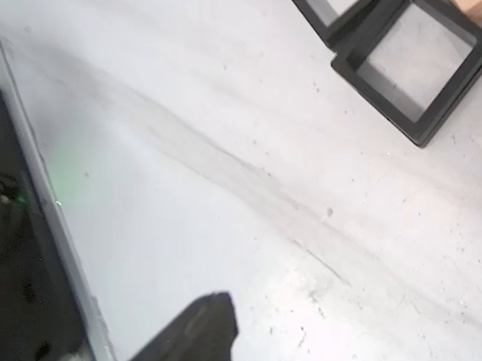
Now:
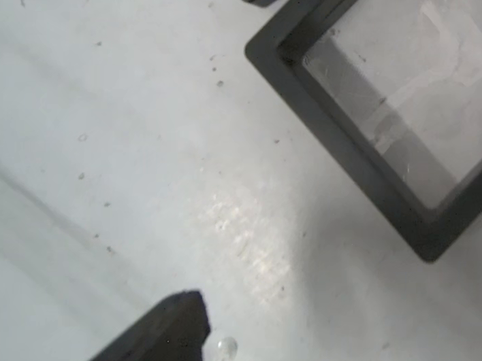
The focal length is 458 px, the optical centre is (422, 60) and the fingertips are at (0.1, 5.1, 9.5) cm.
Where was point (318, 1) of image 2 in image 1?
[360, 41]
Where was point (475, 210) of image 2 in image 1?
[438, 121]
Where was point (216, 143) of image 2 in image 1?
[318, 117]
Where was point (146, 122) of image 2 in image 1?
[284, 113]
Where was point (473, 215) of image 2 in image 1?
[438, 124]
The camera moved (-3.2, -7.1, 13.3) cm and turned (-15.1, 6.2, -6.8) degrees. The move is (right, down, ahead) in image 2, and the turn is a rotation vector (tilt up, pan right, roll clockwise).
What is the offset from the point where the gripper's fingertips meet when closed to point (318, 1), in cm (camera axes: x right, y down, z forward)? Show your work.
Match in image 1: (360, 41)
Lens distortion: small
Corrected for the turn = (360, 41) rotated by (15.1, -6.2, 6.8) degrees = (314, -97)
Parallax in y = -97 − 1 = -98 px
Pixels from centre = -97 − 60 = -157 px
Depth = (focal length × move down − pixels from centre × move ahead) ÷ parallax = (458 × (-7.1) − (-157) × 13.3) ÷ (-98) = (-3251.8 − (-2088.1)) ÷ (-98) = -1163.7 ÷ (-98) = 11.9 cm
Right of the camera = (x − centre x) × depth ÷ focal length = (318 − 422) × 11.9 ÷ 458 = -2.7 cm
Down from the camera = (y − centre y) × depth ÷ focal length = (1 − 60) × 11.9 ÷ 458 = -1.5 cm
Offset = (right, down, depth) − fingertips = (-2.7, -1.5, 11.9) − (0.1, 5.1, 9.5) = (-2.8, -6.6, 2.4) cm
Between the fingers? no
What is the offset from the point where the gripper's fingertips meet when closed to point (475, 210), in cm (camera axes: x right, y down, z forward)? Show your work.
Match in image 1: (438, 121)
Lens distortion: small
Corrected for the turn = (438, 121) rotated by (15.1, -6.2, 6.8) degrees = (388, -2)
Parallax in y = -2 − 210 = -212 px
Pixels from centre = -2 − 60 = -62 px
Depth = (focal length × move down − pixels from centre × move ahead) ÷ parallax = (458 × (-7.1) − (-62) × 13.3) ÷ (-212) = (-3251.8 − (-824.6)) ÷ (-212) = -2427.2 ÷ (-212) = 11.4 cm
Right of the camera ≈ 1.3 cm
Down from the camera ≈ 3.5 cm
Offset = (right, down, depth) − fingertips = (1.3, 3.5, 11.4) − (0.1, 5.1, 9.5) = (1.2, -1.6, 1.9) cm
Between the fingers? no
